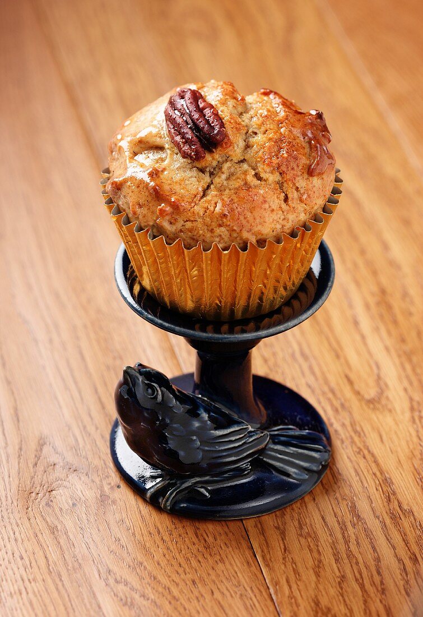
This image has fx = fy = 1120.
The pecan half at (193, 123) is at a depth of 0.336 metres.
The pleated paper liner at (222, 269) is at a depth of 0.334 metres.
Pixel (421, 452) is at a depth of 0.400 metres.
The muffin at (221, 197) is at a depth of 0.330 metres.
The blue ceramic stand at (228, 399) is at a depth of 0.384 metres.
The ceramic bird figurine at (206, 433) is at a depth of 0.364 metres.
